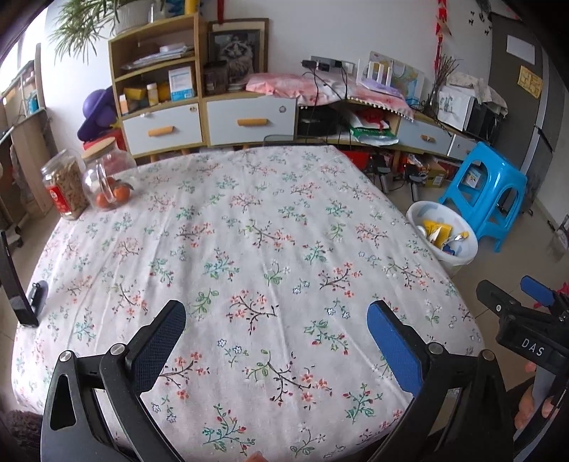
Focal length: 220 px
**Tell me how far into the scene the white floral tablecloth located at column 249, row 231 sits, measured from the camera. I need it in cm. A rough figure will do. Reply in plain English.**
The distance between the lens and the white floral tablecloth located at column 249, row 231 is 32 centimeters.

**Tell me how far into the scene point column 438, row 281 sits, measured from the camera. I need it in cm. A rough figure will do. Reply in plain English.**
The distance between the lens and point column 438, row 281 is 26 centimeters.

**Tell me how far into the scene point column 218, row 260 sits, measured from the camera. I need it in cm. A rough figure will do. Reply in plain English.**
The distance between the lens and point column 218, row 260 is 28 centimeters.

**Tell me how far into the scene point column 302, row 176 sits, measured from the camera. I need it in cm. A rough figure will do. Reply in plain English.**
The distance between the lens and point column 302, row 176 is 44 centimeters.

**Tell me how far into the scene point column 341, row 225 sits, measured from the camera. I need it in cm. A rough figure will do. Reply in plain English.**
The distance between the lens and point column 341, row 225 is 33 centimeters.

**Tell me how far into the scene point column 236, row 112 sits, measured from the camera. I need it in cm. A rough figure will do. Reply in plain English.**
The distance between the lens and point column 236, row 112 is 77 centimeters.

